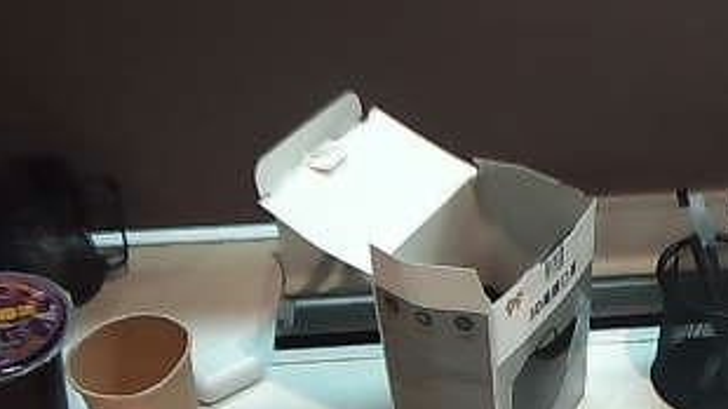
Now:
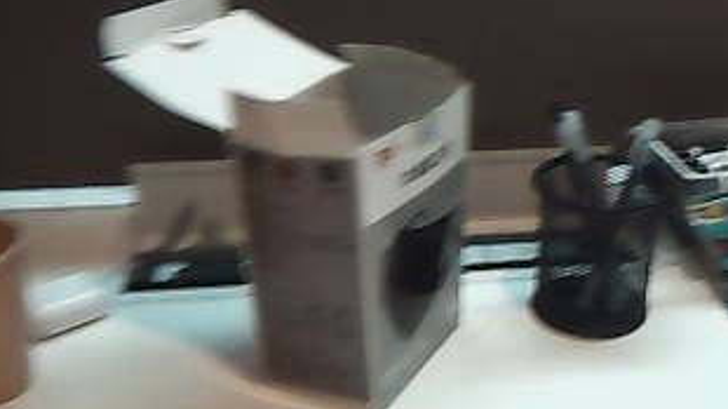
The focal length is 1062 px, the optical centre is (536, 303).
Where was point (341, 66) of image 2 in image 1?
[472, 173]
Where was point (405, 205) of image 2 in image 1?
[533, 334]
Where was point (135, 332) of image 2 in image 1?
[287, 398]
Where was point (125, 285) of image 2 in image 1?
[277, 340]
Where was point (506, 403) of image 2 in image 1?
out of view
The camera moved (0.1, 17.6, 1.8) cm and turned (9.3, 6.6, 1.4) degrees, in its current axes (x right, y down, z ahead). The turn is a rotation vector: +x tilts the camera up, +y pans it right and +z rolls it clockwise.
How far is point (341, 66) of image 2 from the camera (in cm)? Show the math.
In image 1: (472, 173)
Lens distortion: small
Corrected for the turn = (472, 173) rotated by (-9.3, -6.6, -1.4) degrees = (347, 349)
Disparity in y = 349 − 66 = 283 px
Pixels from centre = 349 − 303 = 46 px
Depth = (focal length × move down − pixels from centre × move ahead) / disparity = (1062 × 17.6 − 46 × 1.8) / 283 = (18691.2 − 82.8) / 283 = 18608.4 / 283 = 65.8 cm
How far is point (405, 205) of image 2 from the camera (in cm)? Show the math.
In image 1: (533, 334)
Lens distortion: small
Corrected for the turn = (533, 334) rotated by (-9.3, -6.6, -1.4) degrees = (412, 512)
Disparity in y = 512 − 205 = 307 px
Pixels from centre = 512 − 303 = 209 px
Depth = (focal length × move down − pixels from centre × move ahead) / disparity = (1062 × 17.6 − 209 × 1.8) / 307 = (18691.2 − 376.2) / 307 = 18315 / 307 = 59.7 cm
